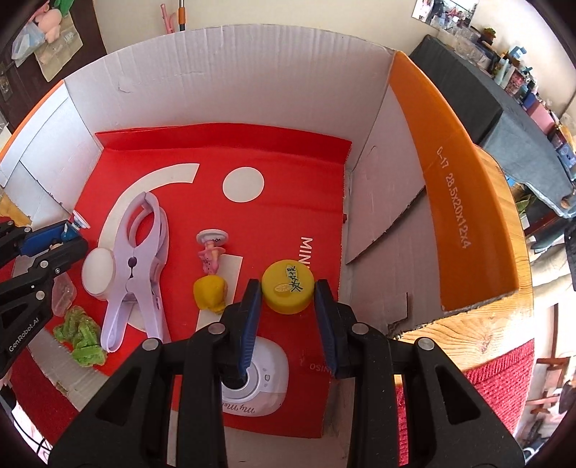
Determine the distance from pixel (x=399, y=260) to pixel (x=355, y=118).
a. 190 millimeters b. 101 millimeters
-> b. 101 millimeters
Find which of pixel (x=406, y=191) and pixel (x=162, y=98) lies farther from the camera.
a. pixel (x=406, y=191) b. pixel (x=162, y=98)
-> b. pixel (x=162, y=98)
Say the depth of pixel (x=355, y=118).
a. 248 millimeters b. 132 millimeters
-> b. 132 millimeters
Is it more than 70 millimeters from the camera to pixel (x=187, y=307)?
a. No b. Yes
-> b. Yes
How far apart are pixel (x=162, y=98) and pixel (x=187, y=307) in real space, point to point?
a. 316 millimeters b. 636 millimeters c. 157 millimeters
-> c. 157 millimeters
